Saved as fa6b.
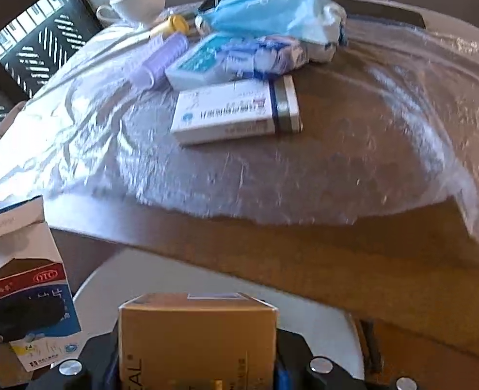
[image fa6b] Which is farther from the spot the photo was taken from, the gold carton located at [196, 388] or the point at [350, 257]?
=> the point at [350, 257]
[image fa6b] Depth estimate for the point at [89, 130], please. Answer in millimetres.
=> 270 mm
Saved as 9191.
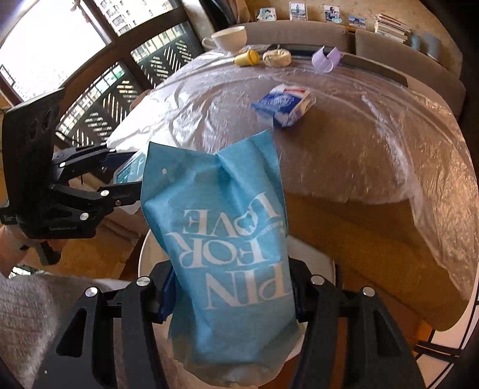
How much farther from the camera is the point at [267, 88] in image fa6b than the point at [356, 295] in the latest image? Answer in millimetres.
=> 154 mm
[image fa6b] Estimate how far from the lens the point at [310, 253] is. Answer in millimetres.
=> 157 mm
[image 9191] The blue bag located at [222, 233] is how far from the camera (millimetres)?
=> 91 mm
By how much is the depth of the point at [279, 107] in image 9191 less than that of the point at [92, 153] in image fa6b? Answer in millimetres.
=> 64 mm
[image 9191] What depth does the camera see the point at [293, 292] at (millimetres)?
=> 77 mm
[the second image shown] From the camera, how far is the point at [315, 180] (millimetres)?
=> 156 mm
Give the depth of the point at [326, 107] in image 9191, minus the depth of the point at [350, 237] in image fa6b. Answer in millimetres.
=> 32 mm
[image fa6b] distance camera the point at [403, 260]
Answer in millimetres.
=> 144 mm
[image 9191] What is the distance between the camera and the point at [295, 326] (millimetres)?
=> 72 mm
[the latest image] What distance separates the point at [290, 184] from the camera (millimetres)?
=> 162 mm
